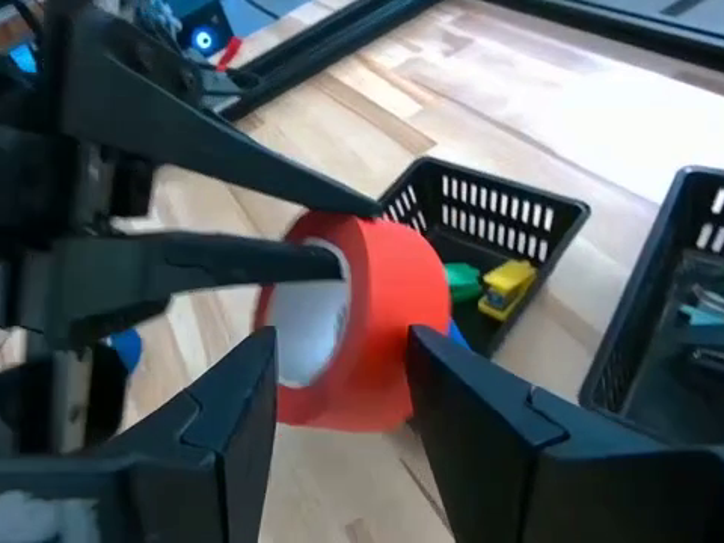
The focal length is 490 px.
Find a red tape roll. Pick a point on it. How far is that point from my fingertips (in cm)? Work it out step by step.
Where the fingertips would meet: at (355, 354), depth ≈ 10.9 cm
Red tape roll: at (328, 311), depth ≈ 13.9 cm
Ahead = object depth − fingertip depth = 13.9 − 10.9 = 3.0 cm
Right of the fingertips ≈ -0.5 cm
Down from the fingertips ≈ -0.7 cm
Straight-line distance = √(ahead² + right² + down²) = √(3.0² + (-0.5)² + (-0.7)²) = 3.1 cm
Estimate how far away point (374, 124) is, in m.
0.460
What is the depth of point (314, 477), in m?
0.272
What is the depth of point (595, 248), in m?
0.306
